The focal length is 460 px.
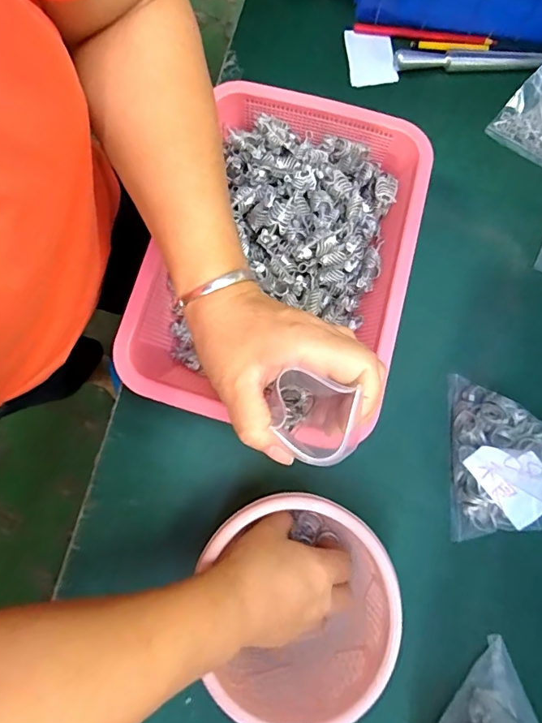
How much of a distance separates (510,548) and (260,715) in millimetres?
252

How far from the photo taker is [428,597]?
457 mm

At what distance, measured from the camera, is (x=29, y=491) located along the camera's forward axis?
1.188m

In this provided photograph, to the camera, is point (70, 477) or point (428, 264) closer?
point (428, 264)

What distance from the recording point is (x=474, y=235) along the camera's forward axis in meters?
0.468

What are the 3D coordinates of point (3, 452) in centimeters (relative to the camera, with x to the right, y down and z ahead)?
(-65.3, 20.3, 120.7)

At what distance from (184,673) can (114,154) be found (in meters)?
0.309

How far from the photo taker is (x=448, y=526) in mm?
461

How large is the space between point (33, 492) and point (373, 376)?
116.1 cm

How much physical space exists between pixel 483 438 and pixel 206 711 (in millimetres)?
332

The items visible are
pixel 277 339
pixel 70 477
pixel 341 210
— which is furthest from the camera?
pixel 70 477

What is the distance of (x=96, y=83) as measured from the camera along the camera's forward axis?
9.39 inches

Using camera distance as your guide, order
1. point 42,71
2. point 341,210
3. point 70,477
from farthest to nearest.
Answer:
point 70,477 → point 341,210 → point 42,71

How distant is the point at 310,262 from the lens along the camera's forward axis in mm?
405

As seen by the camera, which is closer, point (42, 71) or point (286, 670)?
point (42, 71)

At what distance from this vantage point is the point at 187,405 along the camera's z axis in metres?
0.390

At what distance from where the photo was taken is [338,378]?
25.0 centimetres

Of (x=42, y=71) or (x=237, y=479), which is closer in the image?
(x=42, y=71)

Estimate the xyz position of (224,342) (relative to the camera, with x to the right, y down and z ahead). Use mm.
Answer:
(-26, -14, 259)

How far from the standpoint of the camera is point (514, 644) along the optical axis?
455 millimetres

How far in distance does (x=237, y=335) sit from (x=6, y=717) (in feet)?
0.622

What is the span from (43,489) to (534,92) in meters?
1.260

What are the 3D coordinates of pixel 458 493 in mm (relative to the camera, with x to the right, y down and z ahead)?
(172, 115, 453)
